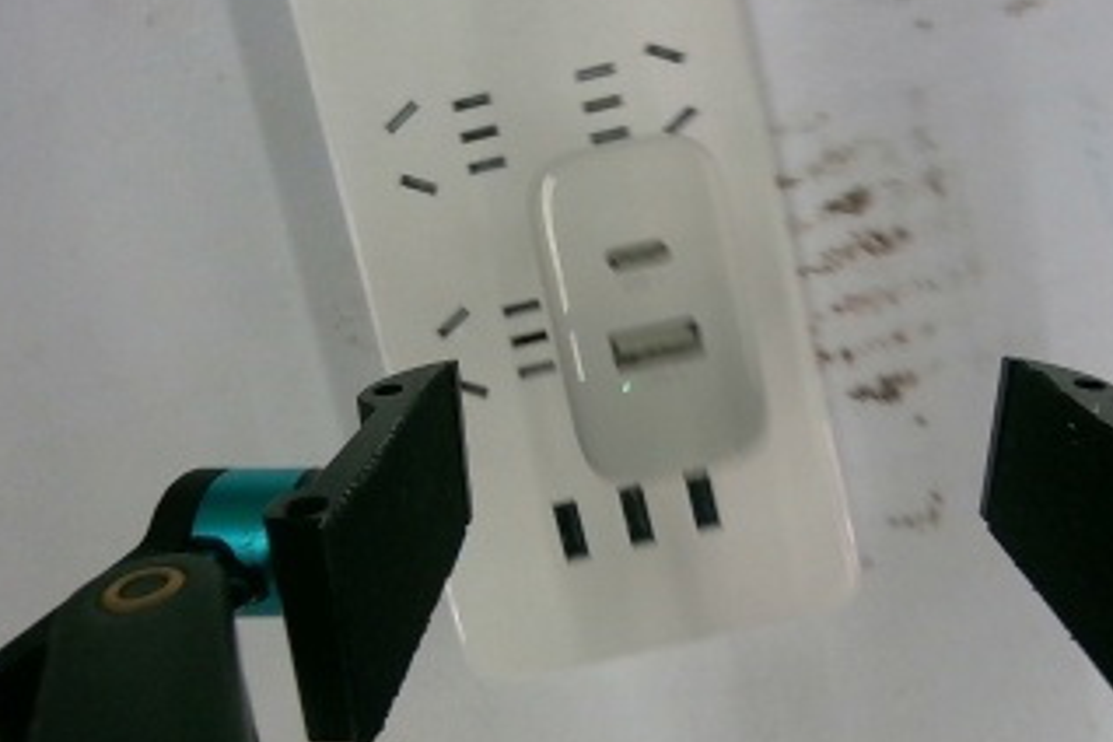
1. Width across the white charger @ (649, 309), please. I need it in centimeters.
Close to 3.9 centimeters.
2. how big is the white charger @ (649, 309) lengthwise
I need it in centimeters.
That's around 6.7 centimeters.
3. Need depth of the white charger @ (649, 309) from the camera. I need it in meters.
0.154 meters, roughly.
